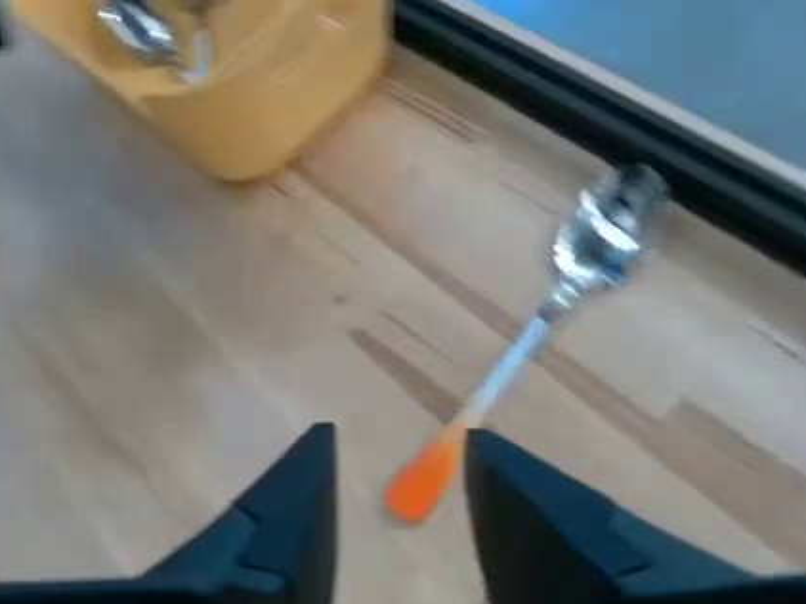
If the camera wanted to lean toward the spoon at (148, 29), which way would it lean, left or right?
left
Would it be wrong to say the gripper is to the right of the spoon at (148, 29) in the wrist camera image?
no
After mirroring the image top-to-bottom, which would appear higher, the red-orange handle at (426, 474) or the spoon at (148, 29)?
the red-orange handle
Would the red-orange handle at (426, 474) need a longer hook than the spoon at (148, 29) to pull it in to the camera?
no
